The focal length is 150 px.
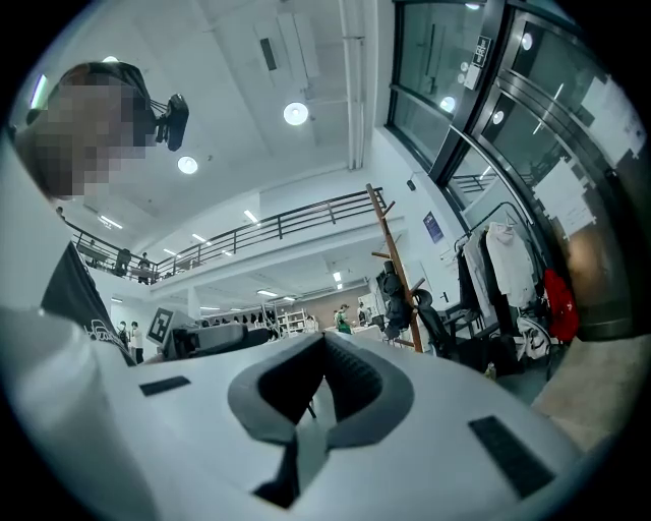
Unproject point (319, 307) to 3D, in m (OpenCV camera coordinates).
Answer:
(-0.200, 1.846, 5.641)

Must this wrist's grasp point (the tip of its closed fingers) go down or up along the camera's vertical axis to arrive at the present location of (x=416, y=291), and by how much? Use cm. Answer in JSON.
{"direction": "down", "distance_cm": 21.5}

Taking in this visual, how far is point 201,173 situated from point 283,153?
2.46 metres

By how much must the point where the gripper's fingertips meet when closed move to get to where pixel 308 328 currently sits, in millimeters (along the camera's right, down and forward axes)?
(-626, 2608, 5484)

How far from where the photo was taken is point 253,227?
11.859 ft

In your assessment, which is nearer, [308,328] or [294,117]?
[294,117]

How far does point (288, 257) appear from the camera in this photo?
9.970 feet

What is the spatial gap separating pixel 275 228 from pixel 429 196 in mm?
3168

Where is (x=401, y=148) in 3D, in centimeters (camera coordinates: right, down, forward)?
(142.5, -208.0, 234.3)

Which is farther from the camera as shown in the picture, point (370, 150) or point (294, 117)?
point (370, 150)

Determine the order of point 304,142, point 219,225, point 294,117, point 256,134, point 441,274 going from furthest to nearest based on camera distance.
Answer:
1. point 219,225
2. point 304,142
3. point 256,134
4. point 294,117
5. point 441,274

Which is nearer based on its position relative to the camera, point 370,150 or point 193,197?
point 370,150

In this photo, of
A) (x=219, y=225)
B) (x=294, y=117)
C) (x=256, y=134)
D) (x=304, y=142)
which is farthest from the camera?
(x=219, y=225)

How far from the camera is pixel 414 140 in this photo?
2.23m

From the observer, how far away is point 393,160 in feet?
8.35

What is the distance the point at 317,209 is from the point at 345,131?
2.42 m

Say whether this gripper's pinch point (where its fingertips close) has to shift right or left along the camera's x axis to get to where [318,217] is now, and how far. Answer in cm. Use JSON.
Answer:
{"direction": "left", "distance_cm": 13.7}

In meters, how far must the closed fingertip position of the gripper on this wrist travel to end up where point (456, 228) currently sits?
2.47

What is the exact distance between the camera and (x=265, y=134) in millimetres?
3147

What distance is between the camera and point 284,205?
3791mm

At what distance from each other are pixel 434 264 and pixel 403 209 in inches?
49.30

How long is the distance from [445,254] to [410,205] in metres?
1.11

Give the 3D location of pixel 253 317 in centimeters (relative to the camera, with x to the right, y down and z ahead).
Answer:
(-172.7, 143.0, 339.3)

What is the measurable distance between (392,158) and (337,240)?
197.6cm

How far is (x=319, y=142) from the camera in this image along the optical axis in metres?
3.69

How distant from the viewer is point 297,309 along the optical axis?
226.04 inches

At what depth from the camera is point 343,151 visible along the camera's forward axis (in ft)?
12.70
